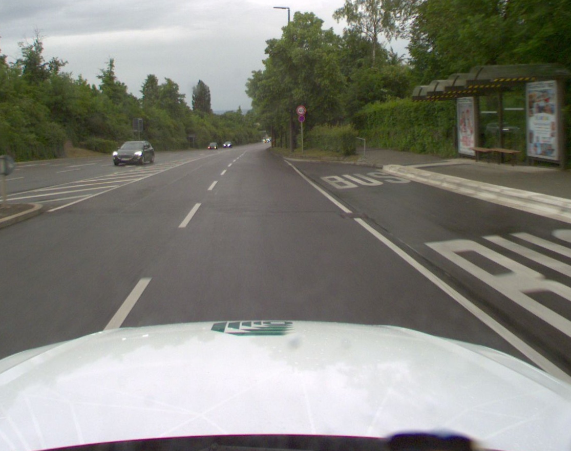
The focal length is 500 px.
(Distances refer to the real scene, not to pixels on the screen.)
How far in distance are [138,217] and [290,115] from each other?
99.3 feet

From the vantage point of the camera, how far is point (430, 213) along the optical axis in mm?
9297

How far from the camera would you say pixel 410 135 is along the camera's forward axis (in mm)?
24712

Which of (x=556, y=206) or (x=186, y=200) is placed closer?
(x=556, y=206)

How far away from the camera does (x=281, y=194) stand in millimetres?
13063

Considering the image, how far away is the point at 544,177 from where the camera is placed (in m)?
12.0

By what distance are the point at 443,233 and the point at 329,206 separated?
345 cm

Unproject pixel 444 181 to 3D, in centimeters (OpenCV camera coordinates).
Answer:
(404, -117, 1325)

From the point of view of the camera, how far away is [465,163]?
16.9 metres

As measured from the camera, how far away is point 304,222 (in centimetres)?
885

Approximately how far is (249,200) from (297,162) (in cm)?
1705

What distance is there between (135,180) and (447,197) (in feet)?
36.9

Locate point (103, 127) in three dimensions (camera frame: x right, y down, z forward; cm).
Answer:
(-1967, -1032, 5085)

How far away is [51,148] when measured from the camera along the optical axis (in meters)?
37.2

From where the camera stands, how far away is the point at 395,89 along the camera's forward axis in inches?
1532

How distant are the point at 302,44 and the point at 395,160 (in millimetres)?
16738

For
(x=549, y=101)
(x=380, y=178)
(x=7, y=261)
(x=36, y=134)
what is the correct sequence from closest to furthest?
(x=7, y=261)
(x=549, y=101)
(x=380, y=178)
(x=36, y=134)

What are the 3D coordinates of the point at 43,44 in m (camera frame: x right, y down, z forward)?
(-23.18, -16.85, 43.39)

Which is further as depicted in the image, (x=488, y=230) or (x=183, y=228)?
(x=183, y=228)

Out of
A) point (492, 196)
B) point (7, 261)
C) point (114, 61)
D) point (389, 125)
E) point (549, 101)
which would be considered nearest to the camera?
point (7, 261)

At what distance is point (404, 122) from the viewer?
25.8 m

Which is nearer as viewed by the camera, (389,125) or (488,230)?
(488,230)

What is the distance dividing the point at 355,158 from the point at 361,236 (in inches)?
650
